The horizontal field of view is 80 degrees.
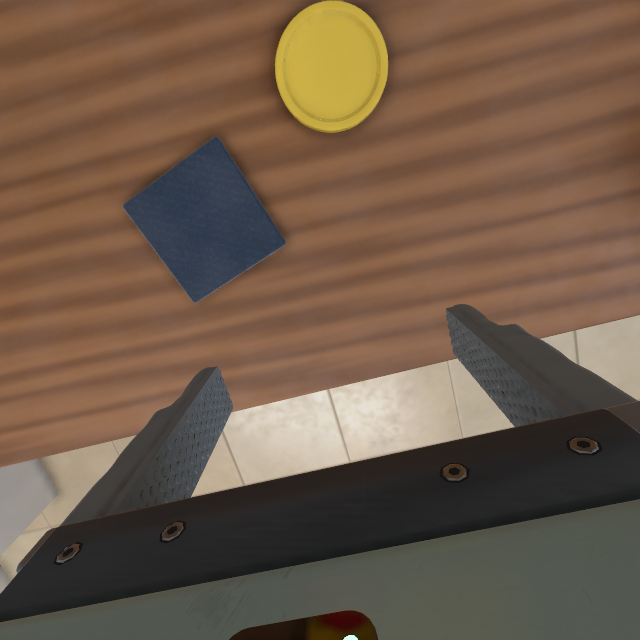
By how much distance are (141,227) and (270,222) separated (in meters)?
0.10

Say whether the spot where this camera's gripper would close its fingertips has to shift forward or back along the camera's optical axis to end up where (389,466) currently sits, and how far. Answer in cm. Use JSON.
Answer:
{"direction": "back", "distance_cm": 11.6}

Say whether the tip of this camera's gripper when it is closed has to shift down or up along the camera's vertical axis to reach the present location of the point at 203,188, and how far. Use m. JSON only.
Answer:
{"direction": "up", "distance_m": 0.115}

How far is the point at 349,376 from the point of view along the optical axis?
1.068 ft

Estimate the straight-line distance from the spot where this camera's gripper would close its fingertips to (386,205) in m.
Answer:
0.15

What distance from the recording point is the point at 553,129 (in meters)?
0.27

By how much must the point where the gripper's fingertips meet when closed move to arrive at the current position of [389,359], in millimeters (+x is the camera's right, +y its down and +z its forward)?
(51, 14, 135)

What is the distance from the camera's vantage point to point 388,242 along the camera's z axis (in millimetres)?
292

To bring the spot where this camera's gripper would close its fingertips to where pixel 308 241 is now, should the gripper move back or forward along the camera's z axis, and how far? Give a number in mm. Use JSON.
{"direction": "forward", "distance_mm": 109}

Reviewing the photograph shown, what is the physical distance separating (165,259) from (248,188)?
85mm

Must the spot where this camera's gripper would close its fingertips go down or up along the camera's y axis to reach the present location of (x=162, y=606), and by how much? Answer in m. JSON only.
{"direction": "down", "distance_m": 0.021}

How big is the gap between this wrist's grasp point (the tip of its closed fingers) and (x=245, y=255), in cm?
14.3

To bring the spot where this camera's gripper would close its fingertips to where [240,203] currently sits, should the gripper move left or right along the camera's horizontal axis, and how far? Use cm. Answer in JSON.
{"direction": "left", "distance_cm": 6.5}

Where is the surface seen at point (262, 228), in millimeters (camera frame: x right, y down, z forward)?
(-43, -68, 286)

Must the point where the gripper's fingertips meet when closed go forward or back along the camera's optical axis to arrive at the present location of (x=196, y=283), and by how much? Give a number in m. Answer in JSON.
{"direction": "forward", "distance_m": 0.115}

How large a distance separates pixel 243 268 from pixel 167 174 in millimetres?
85

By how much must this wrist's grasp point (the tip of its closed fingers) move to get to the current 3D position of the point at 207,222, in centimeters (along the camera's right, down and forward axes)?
(-9.1, -9.2, 10.1)

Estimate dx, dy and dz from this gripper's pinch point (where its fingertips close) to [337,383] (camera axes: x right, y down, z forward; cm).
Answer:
(0.8, 3.5, 14.3)

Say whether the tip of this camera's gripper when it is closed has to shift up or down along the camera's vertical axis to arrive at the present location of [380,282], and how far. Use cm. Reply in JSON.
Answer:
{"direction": "up", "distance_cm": 4.9}

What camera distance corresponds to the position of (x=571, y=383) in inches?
3.73
